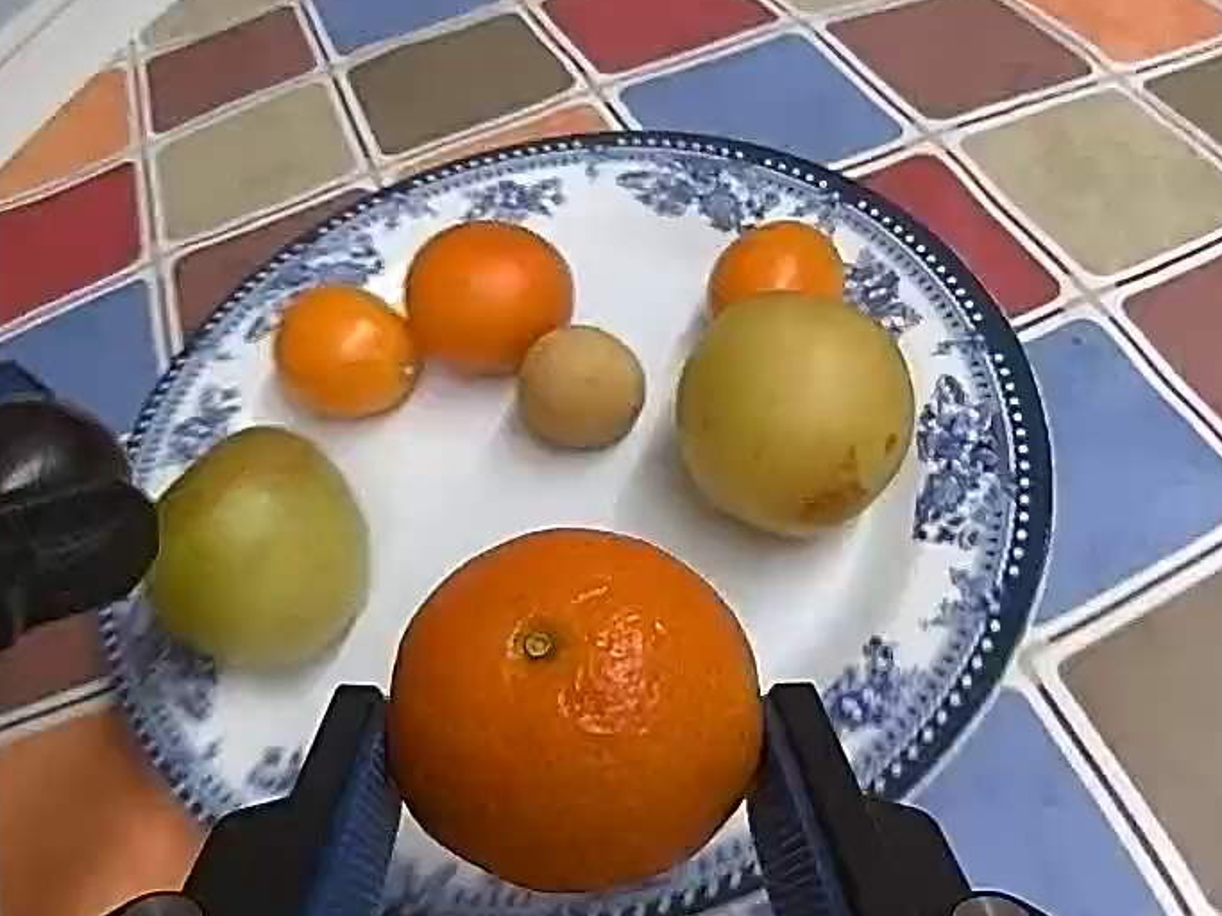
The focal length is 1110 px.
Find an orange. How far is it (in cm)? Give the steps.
Position in the image: (571, 691)
Edge pixels: (389, 711), (759, 711)
Span in pixels = 759 - 389 = 370 px
True span ≈ 3.7 cm
Distance from the camera = focal length × true span / span in pixels = 1110 × 3.7 / 370 = 11.1 cm
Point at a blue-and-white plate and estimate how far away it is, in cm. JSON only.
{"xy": [899, 610], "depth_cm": 20.6}
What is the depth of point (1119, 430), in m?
0.23
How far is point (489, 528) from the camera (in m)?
0.24
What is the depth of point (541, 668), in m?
0.10
